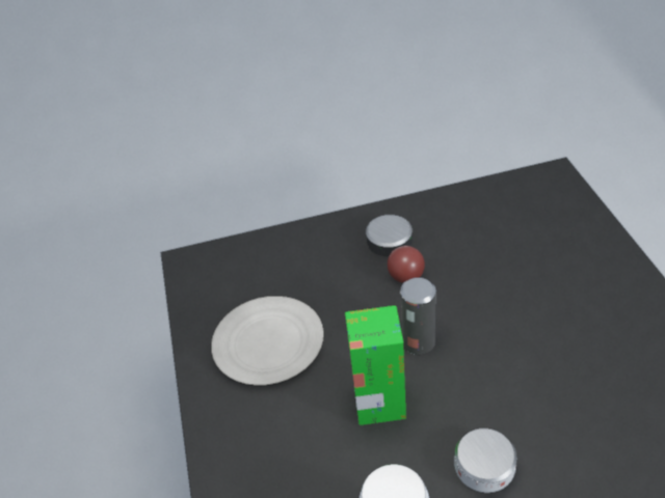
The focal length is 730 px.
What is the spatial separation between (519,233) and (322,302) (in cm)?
39.4

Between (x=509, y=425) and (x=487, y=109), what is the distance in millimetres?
1870

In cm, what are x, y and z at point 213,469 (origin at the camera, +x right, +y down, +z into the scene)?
(-17.2, 31.9, 106.9)

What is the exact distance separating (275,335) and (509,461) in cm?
43.9

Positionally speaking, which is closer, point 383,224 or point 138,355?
point 383,224

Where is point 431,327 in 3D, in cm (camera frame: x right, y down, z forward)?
(15.5, 12.3, 113.7)

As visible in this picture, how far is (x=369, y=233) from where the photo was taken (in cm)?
134.3

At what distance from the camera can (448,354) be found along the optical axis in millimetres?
1174

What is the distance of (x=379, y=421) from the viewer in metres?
1.09

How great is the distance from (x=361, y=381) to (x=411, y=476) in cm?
16.0

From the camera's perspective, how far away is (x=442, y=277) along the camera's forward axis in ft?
4.25

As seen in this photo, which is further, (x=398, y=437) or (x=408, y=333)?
(x=408, y=333)

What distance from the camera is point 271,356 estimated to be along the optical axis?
1.20 meters

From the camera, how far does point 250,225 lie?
2383 millimetres

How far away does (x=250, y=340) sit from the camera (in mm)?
1229

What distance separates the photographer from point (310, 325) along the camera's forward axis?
123.0 cm

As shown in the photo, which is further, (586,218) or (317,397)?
(586,218)
